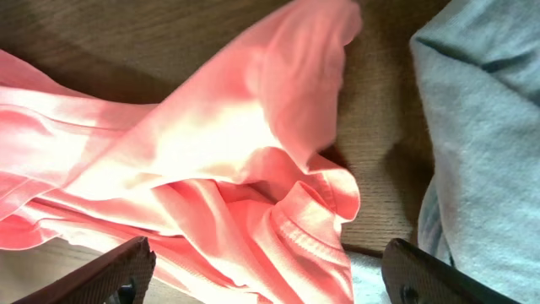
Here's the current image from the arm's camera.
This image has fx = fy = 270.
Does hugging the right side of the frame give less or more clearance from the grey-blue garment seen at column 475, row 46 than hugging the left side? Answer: less
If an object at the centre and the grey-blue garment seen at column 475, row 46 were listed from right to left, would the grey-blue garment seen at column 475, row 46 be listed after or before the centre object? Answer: before
